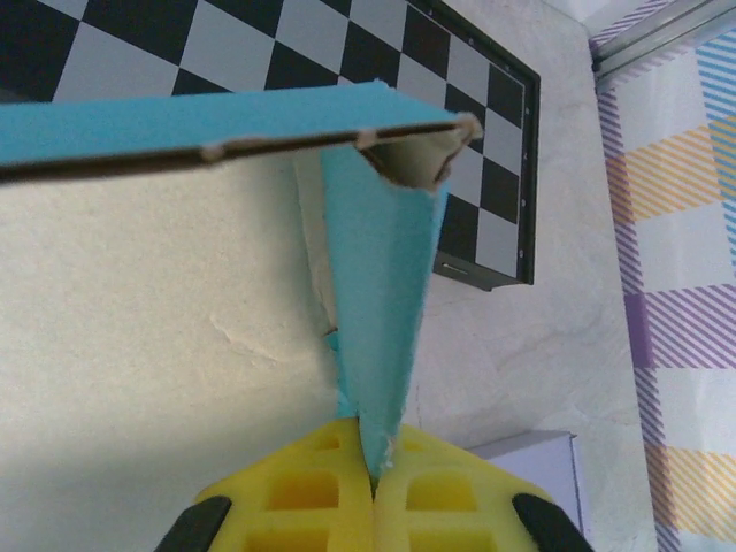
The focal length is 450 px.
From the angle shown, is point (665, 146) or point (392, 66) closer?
point (392, 66)

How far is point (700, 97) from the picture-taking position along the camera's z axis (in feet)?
1.623

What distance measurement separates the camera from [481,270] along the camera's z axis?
1.003 feet

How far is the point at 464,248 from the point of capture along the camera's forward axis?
29.3 centimetres

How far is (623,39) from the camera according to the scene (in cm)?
53.3

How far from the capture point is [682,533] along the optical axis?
0.490 m

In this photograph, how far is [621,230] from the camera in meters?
0.558

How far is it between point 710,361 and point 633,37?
37.9cm

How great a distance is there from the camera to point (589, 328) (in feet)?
1.422

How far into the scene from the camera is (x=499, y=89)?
0.339 metres

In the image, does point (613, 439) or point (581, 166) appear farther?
point (581, 166)

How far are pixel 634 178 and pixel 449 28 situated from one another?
36.2 cm

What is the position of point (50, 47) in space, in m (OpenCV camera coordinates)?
(-0.124, -0.091, 0.178)

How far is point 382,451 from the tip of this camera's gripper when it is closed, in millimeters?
17

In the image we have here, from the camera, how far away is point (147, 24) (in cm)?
20.0

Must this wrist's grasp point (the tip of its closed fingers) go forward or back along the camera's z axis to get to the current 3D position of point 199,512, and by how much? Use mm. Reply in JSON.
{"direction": "back", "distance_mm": 33}

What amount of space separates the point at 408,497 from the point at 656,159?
0.598m

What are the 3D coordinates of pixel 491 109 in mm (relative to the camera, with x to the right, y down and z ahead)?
(95, -123, 330)

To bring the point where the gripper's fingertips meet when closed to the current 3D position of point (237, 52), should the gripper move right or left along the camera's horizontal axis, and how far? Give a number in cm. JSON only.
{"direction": "left", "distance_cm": 6.4}

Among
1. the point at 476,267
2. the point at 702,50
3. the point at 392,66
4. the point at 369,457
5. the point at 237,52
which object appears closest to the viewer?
the point at 369,457

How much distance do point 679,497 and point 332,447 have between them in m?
0.583

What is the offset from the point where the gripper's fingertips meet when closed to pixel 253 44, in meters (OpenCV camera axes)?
(-0.057, -0.154, 0.135)

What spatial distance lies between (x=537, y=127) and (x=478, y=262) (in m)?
0.139

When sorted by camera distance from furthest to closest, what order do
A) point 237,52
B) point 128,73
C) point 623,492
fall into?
1. point 623,492
2. point 237,52
3. point 128,73

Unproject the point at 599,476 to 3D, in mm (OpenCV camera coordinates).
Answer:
(216, 181, 407)

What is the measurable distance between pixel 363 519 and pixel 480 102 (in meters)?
0.319

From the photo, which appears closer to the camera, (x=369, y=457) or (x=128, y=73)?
(x=369, y=457)
